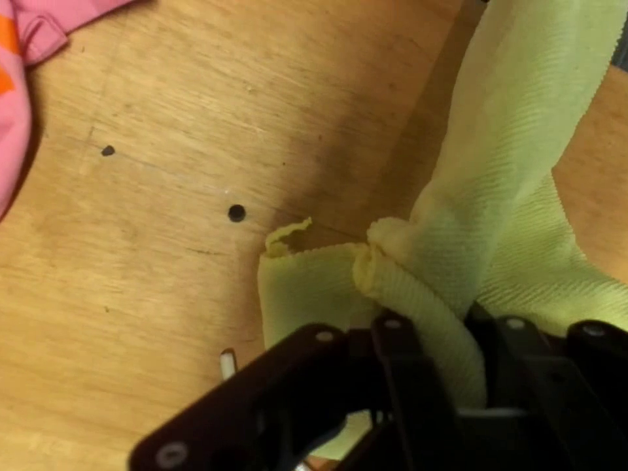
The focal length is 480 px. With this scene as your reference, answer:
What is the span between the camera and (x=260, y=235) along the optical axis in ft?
0.854

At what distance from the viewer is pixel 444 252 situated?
0.468 feet

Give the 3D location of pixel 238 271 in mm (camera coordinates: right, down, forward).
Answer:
(-41, 19, 261)

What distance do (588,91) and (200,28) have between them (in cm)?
18.1

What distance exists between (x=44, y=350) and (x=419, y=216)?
0.212 metres

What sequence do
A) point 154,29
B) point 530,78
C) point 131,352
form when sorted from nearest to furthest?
point 530,78, point 154,29, point 131,352

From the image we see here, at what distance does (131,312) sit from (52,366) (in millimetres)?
49

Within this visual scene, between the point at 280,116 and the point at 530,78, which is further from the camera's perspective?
the point at 280,116

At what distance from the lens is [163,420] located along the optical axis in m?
0.267

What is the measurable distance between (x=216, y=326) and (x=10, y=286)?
10.4 cm

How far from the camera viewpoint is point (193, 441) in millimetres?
86

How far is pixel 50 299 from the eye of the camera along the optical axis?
251 millimetres

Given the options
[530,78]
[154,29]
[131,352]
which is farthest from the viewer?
[131,352]

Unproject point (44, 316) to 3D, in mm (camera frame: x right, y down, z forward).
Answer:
(-138, 42, 251)

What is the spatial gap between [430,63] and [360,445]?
22.3 cm

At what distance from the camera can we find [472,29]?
259 millimetres

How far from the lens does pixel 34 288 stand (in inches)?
9.81

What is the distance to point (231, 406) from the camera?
3.73 inches

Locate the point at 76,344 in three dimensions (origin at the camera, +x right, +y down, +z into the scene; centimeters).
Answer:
(-12.4, 5.7, 25.5)

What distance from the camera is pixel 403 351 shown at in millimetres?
110

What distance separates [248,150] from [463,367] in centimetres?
16.7

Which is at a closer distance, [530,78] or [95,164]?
[530,78]
